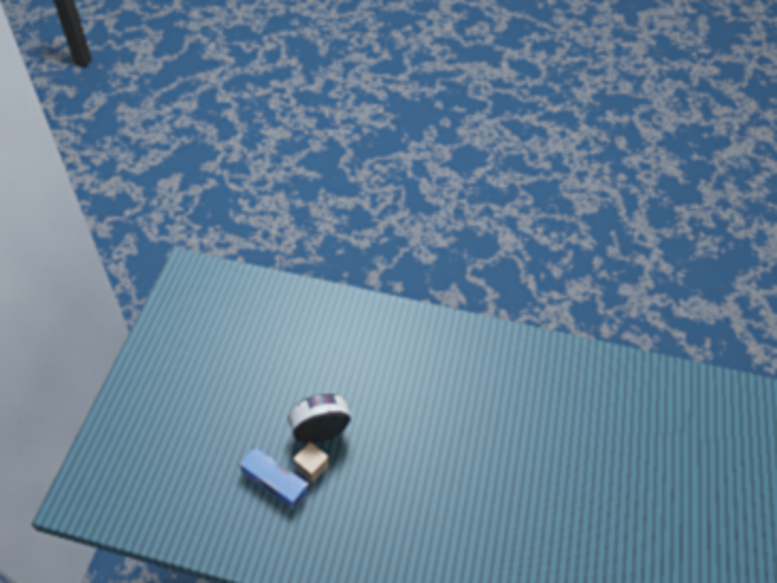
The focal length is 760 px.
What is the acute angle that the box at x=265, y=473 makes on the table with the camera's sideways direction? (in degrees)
33 deg
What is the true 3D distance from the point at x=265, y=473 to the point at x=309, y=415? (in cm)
10.1cm
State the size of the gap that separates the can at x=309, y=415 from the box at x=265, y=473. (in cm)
4.2cm
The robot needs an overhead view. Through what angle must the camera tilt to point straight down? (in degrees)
37 deg
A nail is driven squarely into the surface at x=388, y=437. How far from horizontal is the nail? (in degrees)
90 deg
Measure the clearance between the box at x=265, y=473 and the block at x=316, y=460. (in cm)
1.4cm
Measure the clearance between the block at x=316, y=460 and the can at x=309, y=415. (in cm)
0.9cm
